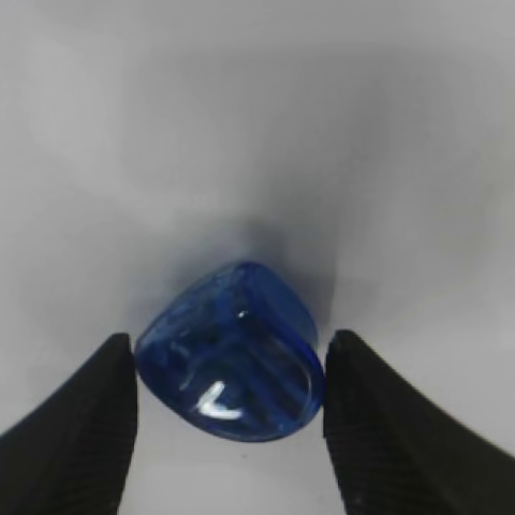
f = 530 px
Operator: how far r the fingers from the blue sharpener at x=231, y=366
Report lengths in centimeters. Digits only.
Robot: 0.6
